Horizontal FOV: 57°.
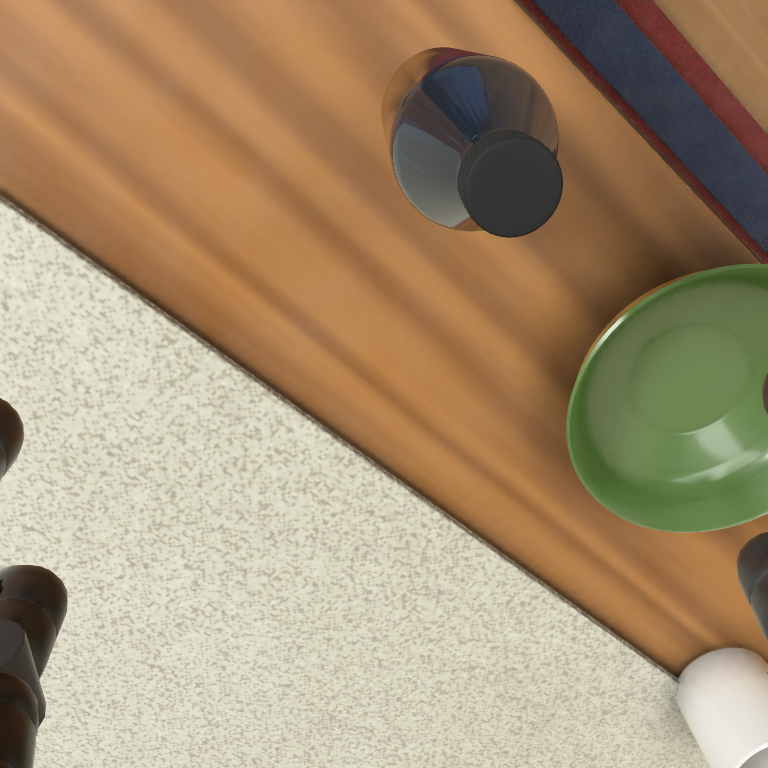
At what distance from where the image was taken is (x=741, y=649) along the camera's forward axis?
0.603 m

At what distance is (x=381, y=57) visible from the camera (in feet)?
1.298

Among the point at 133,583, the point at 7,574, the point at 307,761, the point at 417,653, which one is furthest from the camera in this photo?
the point at 307,761

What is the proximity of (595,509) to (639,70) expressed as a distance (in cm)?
83.5

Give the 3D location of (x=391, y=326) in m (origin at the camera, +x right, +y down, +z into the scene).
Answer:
(0.005, -0.038, 0.467)

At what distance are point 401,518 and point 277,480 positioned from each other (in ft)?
0.312

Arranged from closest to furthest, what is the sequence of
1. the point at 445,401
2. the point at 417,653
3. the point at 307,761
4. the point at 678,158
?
the point at 445,401 → the point at 417,653 → the point at 307,761 → the point at 678,158

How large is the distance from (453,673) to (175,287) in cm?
38.6

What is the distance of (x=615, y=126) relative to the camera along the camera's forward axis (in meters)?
0.416

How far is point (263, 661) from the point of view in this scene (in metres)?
0.583

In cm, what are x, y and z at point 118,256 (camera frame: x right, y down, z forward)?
(-16.4, -7.9, 44.1)

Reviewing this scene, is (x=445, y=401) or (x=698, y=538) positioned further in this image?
(x=698, y=538)

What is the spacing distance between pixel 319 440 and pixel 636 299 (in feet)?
0.739

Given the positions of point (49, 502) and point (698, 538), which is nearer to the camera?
point (49, 502)

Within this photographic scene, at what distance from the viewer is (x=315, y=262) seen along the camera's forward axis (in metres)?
0.447

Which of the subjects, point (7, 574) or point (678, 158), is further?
point (678, 158)

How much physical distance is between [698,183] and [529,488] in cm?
87.7

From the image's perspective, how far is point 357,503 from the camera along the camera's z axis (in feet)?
1.690

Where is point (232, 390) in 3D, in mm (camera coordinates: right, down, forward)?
(-100, 4, 471)

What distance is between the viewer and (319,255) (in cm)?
44.5

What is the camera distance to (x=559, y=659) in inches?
23.29

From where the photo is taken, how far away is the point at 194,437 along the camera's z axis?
0.487 metres

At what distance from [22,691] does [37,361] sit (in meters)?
0.388
